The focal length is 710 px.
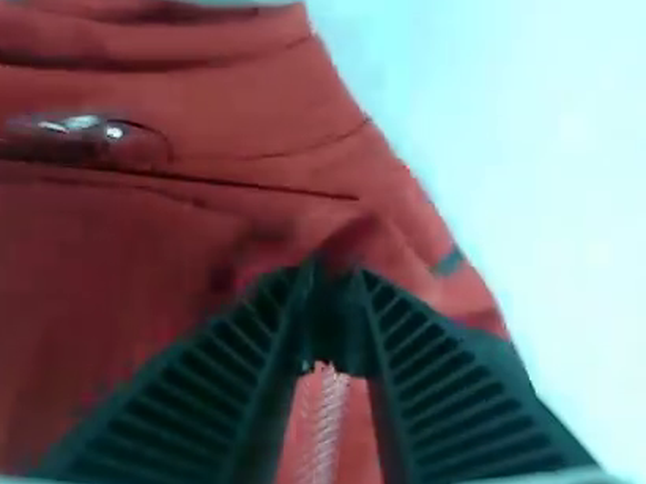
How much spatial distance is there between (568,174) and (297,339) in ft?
0.258

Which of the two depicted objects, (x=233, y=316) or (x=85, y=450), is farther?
(x=233, y=316)

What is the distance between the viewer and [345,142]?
0.475 feet

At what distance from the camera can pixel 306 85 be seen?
141mm

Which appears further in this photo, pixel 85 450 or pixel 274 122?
pixel 274 122

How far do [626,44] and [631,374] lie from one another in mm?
78

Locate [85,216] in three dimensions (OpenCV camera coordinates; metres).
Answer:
(-0.046, -0.005, 0.141)

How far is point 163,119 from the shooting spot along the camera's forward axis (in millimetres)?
139

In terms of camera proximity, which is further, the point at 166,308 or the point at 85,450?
the point at 166,308

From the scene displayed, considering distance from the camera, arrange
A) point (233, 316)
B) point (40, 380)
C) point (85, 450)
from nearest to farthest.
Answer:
point (85, 450)
point (233, 316)
point (40, 380)

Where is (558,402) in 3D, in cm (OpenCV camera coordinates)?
(5.6, 3.8, 16.8)

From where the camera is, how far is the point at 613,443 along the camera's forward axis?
0.172 meters

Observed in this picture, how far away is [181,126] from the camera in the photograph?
5.51 inches

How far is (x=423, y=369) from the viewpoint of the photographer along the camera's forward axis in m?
0.104

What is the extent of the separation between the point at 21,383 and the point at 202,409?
0.209 ft

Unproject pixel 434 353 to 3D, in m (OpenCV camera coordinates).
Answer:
(0.017, 0.017, 0.106)

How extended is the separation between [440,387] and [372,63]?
7.9cm

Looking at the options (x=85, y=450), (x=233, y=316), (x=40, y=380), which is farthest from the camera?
(x=40, y=380)

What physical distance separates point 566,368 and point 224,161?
0.093 metres

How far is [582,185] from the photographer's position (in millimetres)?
161

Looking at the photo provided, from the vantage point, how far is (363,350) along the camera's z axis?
0.394ft

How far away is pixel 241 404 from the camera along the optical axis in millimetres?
99
